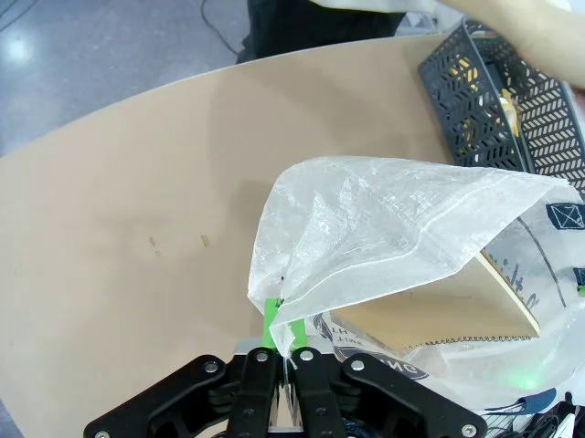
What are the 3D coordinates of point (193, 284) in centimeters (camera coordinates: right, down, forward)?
(-11.9, 5.4, 35.5)

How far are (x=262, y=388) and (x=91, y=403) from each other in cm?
36.6

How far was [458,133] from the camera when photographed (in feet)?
1.390

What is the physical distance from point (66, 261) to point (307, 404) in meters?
0.359

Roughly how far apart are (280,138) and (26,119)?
1.294m

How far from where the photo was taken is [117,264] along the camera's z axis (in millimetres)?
333

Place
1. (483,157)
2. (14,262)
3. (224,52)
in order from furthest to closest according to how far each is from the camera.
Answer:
1. (224,52)
2. (483,157)
3. (14,262)

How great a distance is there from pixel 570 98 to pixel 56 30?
1816 mm

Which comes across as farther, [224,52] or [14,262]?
[224,52]

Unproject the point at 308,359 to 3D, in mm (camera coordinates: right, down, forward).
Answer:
(3, 42, 106)

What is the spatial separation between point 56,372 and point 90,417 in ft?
0.231

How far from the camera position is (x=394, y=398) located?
8.7 centimetres

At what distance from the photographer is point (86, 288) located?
322 mm

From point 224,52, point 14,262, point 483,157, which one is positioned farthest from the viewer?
point 224,52

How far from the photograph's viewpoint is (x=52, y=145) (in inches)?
12.35

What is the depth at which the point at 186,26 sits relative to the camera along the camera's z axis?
1.150 meters

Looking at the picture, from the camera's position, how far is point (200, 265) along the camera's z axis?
35.8 centimetres

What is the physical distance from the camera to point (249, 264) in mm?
372

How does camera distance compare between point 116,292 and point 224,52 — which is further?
point 224,52

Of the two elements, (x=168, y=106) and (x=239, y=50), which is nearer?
(x=168, y=106)

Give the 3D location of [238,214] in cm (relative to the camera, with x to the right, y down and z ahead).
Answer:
(-7.0, -2.5, 37.1)

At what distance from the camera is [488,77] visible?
321 mm

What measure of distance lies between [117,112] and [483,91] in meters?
0.449
